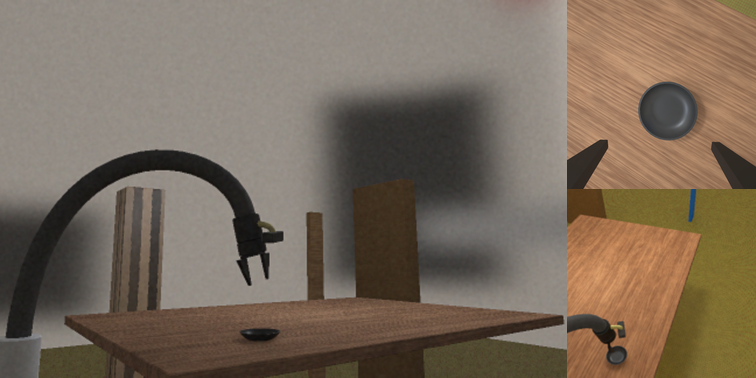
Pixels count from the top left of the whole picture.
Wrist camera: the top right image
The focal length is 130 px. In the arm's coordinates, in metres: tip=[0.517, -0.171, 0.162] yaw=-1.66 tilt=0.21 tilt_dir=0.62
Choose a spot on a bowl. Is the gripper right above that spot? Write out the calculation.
Bowl: at (668, 110)
Spot straight below the gripper: (670, 110)
Gap right in the picture ≈ -0.005 m
Gap up in the picture ≈ -0.001 m
Picture right, in the arm's axes = (cos(yaw), sin(yaw)) = (cos(-1.66), sin(-1.66)) = (-0.089, -0.996)
Picture up, in the arm's axes = (-sin(yaw), cos(yaw)) = (0.996, -0.089)
Move = gap right · picture right + gap up · picture up = -0.005 · (-0.089, -0.996) + (-0.001) · (0.996, -0.089) = (-0.001, 0.005) m
New position = tip + move = (0.517, -0.171) + (-0.001, 0.005) = (0.516, -0.166) m
Distance to move = √((-0.001)² + 0.005²) = 0.005 m
Lined up (within 0.02 m)? 0.005 < 0.02, so yes
